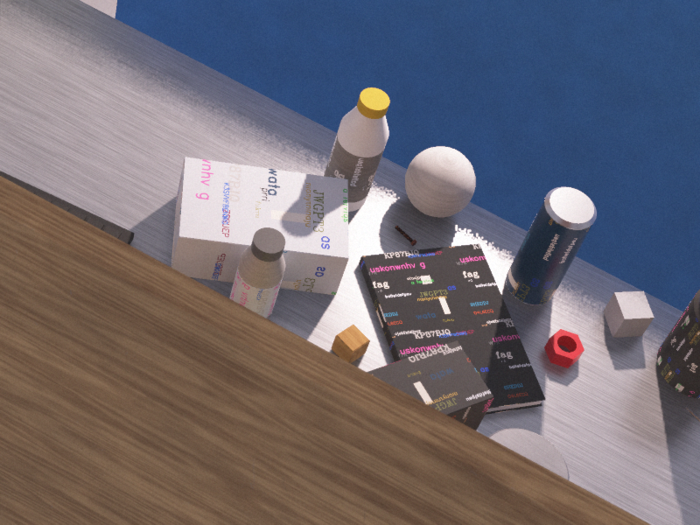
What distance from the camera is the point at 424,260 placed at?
4.911ft

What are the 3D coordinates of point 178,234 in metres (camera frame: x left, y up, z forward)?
(0.162, 0.027, 1.385)

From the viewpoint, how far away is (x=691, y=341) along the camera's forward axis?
1427 millimetres

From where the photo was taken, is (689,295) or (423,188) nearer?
(423,188)

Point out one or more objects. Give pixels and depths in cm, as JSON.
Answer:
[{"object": "cube", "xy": [350, 344], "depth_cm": 139.7}, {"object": "can", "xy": [550, 245], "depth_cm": 143.0}]

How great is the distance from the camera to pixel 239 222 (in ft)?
4.624

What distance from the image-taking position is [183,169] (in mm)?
1438

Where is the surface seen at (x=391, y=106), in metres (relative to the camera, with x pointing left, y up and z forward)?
(-0.058, 0.217, 2.032)

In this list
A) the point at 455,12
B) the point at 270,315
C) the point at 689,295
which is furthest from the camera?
the point at 689,295

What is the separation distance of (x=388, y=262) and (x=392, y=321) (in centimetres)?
7.4

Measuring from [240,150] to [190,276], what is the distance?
7.12 inches

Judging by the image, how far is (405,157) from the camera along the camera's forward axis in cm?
208.6

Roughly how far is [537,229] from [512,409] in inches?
6.96

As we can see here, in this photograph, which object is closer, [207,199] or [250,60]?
[207,199]

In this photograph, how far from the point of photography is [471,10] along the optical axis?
186.2 centimetres

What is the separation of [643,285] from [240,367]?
54.91 inches

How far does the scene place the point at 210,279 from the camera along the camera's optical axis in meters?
1.435

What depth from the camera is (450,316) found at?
1460 mm
